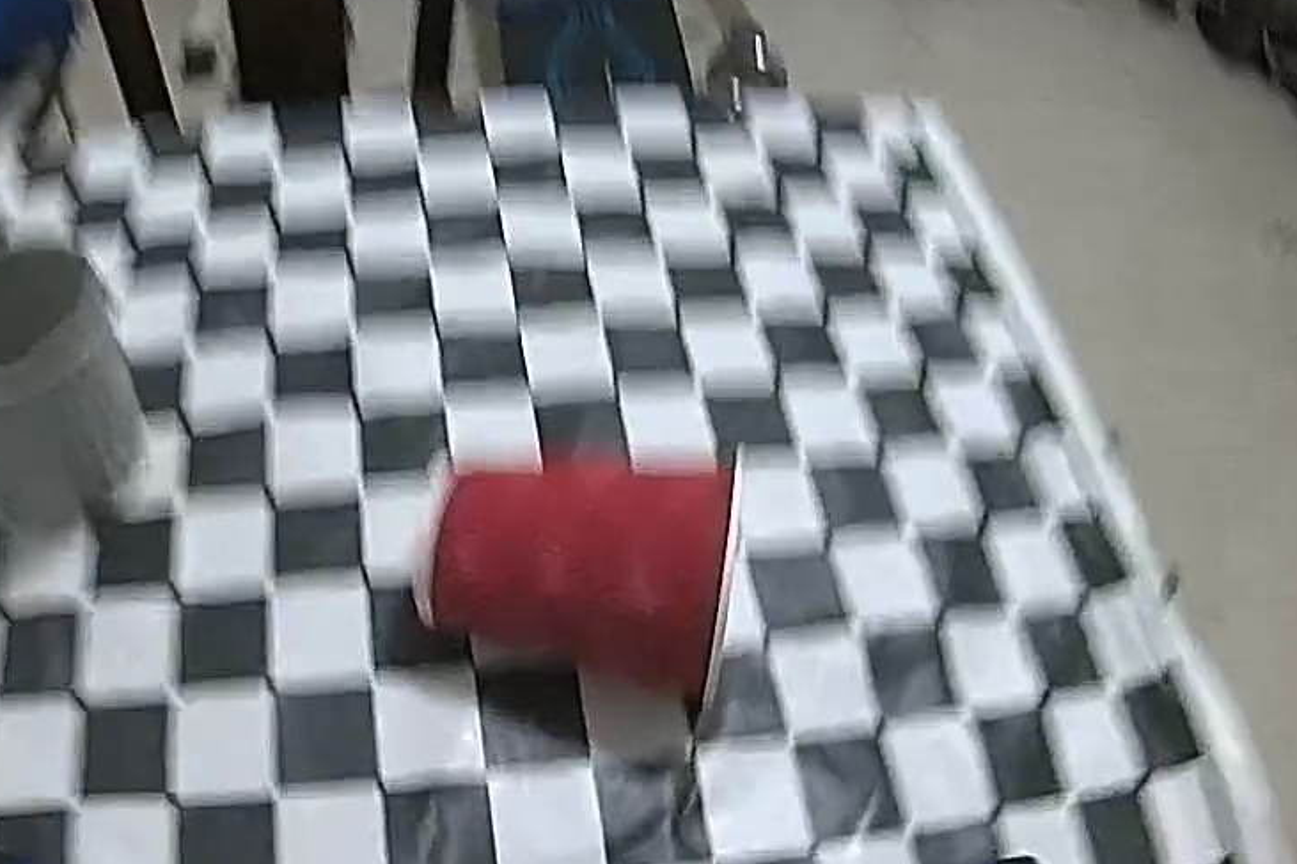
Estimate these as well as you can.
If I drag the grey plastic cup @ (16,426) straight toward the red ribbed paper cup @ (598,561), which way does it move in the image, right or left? right
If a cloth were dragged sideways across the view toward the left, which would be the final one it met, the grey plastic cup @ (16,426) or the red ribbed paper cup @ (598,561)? the grey plastic cup
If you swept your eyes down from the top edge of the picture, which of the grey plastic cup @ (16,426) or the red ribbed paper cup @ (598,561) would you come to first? the grey plastic cup
